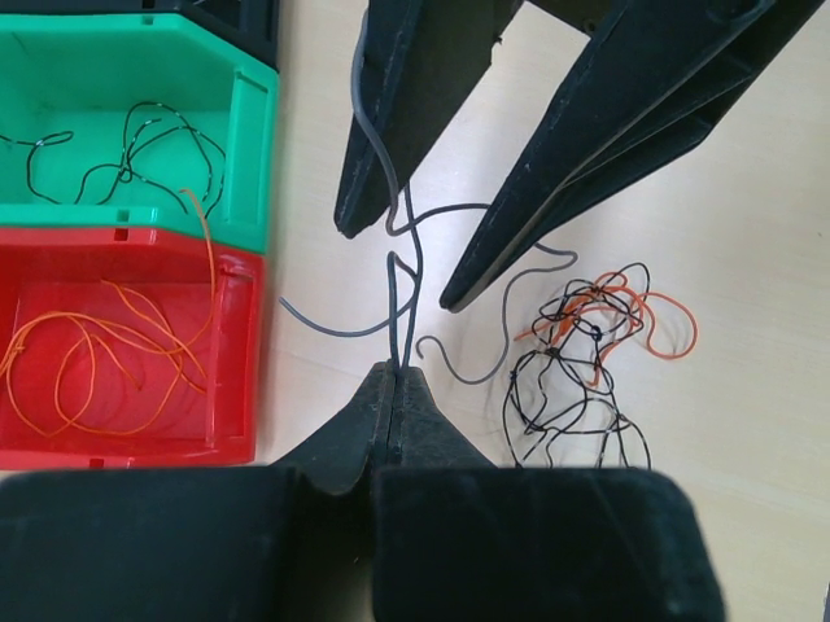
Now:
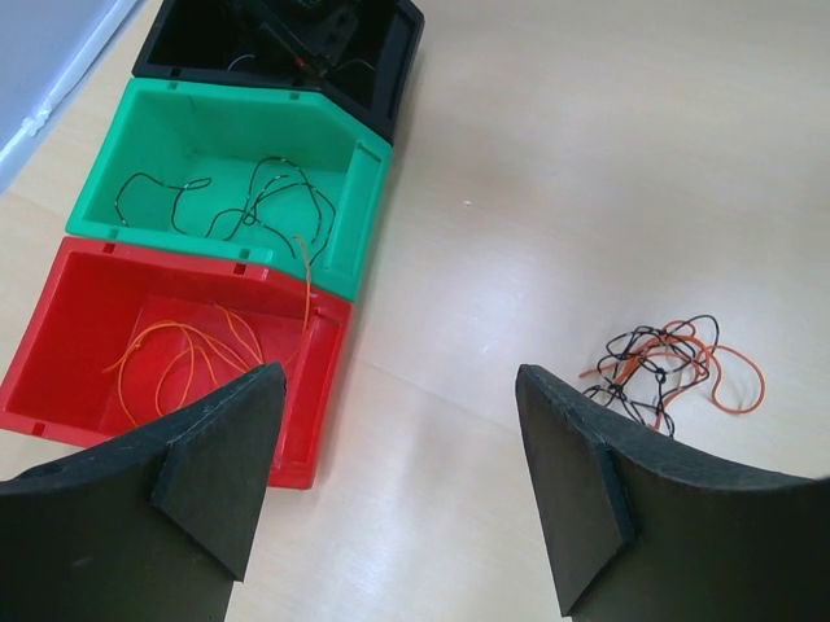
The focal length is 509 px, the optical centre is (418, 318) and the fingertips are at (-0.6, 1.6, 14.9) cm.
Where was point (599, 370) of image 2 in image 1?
[533, 331]
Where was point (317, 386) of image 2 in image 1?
[239, 352]
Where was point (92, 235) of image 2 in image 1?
out of view
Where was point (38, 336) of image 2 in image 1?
out of view
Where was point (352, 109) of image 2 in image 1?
[221, 31]
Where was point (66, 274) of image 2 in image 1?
out of view
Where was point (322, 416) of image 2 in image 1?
[251, 383]
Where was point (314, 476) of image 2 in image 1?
[255, 447]
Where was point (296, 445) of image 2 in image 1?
[228, 419]
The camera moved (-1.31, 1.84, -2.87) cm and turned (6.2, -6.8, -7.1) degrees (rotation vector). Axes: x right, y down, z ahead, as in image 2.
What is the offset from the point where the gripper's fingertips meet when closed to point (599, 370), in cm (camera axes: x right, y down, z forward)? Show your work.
Same point in image 1: (533, 331)
Lens distortion: small
With the camera's turn undone = (533, 331) rotated by (-6.2, 6.8, 7.1) degrees = (594, 407)
Disparity in y = 407 - 370 = 37 px
Pixels from centre = 407 - 318 = 89 px
Depth = (focal length × move down - pixels from centre × move ahead) / disparity = (509 × 1.84 - 89 × (-2.87)) / 37 = (936.56 - (-255.43)) / 37 = 1191.99 / 37 = 32.2 cm
Right of the camera = (x - centre x) × depth / focal length = (599 - 418) × 32.2 / 509 = 11.5 cm
Down from the camera = (y - centre y) × depth / focal length = (370 - 318) × 32.2 / 509 = 3.3 cm
From the fingertips = (right, down, depth) - fingertips = (11.5, 3.3, 32.2) - (-0.6, 1.6, 14.9) = (12.1, 1.7, 17.3) cm
Between the fingers? no
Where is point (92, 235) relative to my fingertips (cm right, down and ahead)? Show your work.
Same point in image 1: out of view, so can't triangulate
Depth ≈ 31.2 cm
Right of the camera ≈ -20.2 cm
Down from the camera ≈ -5.2 cm
From the fingertips = (right, down, depth) - fingertips = (-20.2, -5.2, 31.2) - (-0.6, 1.6, 14.9) = (-19.6, -6.8, 16.3) cm
Between the fingers? no
